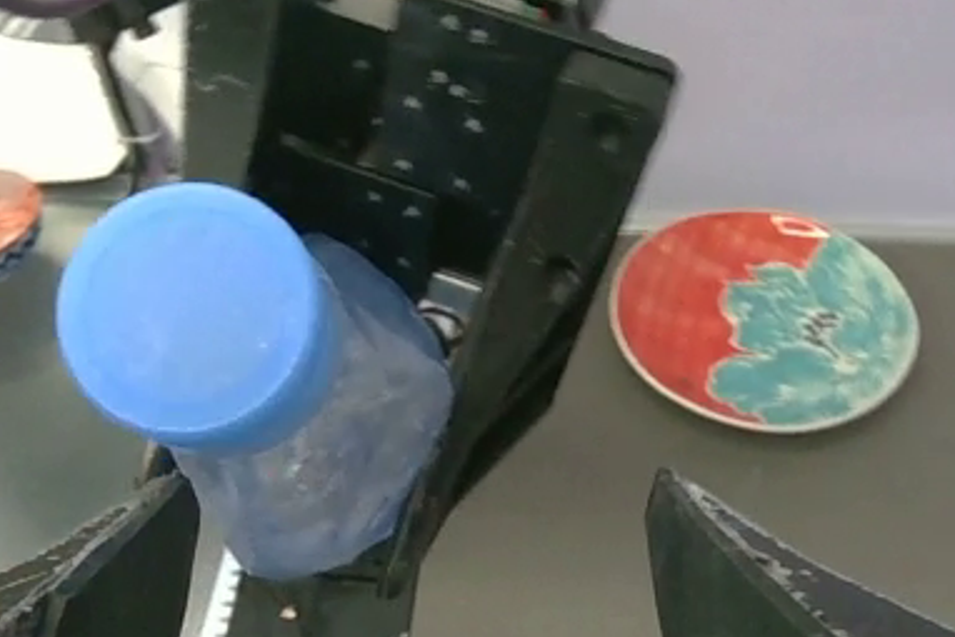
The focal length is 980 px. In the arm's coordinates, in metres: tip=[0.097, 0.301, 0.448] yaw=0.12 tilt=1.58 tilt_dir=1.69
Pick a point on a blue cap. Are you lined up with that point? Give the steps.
Blue cap: pixel (193, 308)
Where the gripper would land if lowered vertically: below the image
Error right in the image ~ -0.024 m
Error up in the image ~ -0.002 m
Image right, in the arm's axes = (cos(yaw), sin(yaw)) = (cos(0.12), sin(0.12)) = (0.993, 0.120)
Image up, in the arm's axes = (-sin(yaw), cos(yaw)) = (-0.120, 0.993)
Move = error right * image right + error up * image up = -0.024 * (0.993, 0.120) + (-0.002) * (-0.120, 0.993) = (-0.024, -0.005) m
Target = tip + move = (0.097, 0.301) + (-0.024, -0.005) = (0.073, 0.296) m
Length of the move = sqrt((-0.024)**2 + (-0.005)**2) = 0.025 m
Lined up (within 0.02 m)? 0.025 >= 0.02, so no
